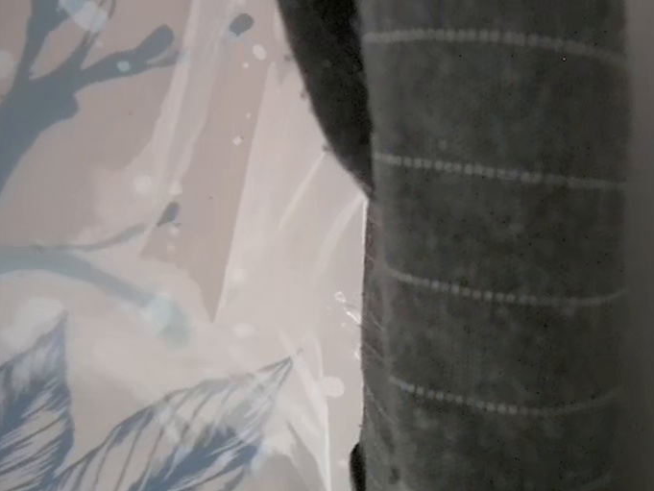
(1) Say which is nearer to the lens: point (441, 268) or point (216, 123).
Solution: Point (441, 268).
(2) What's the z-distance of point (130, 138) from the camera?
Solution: Approx. 50.1 cm.
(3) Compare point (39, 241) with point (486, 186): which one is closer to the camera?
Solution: Point (486, 186).
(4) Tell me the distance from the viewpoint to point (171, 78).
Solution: Approx. 50.6 cm.
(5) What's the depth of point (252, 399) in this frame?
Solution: Approx. 49.3 cm.
